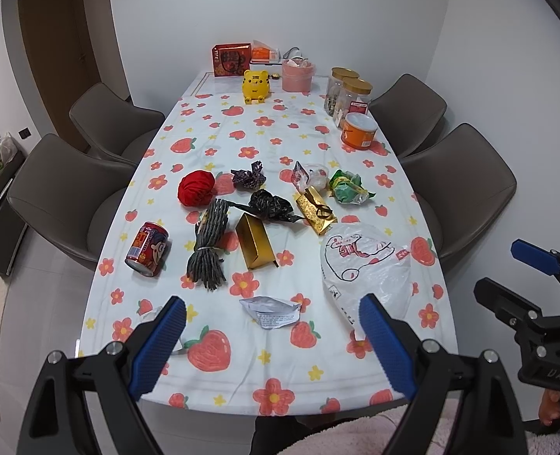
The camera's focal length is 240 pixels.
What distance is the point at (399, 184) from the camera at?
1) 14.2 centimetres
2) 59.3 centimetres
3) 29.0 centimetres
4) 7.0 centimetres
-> 2
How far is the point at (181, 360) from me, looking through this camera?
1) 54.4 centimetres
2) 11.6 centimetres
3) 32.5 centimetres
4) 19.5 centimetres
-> 3
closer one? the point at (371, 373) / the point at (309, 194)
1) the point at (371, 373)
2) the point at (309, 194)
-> 1
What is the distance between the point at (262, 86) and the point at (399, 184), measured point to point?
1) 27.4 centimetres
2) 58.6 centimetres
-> 2
